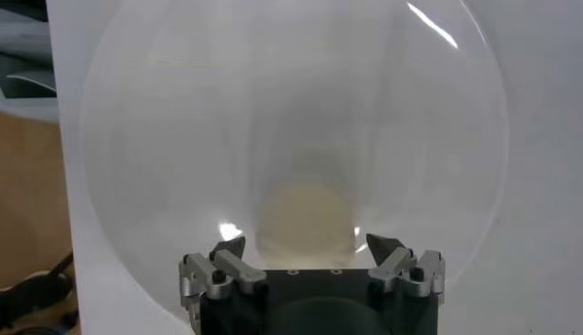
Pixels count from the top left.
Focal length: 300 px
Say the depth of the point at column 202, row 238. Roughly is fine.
Approximately 238 millimeters.
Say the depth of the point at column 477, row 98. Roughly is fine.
Approximately 234 millimeters.
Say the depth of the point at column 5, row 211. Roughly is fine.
Approximately 942 millimeters.
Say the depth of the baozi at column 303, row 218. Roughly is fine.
Approximately 261 millimeters.
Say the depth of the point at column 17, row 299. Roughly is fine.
Approximately 892 millimeters.
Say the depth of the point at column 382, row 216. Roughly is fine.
Approximately 248 millimeters.
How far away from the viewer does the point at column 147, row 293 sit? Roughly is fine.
Close to 225 millimeters.
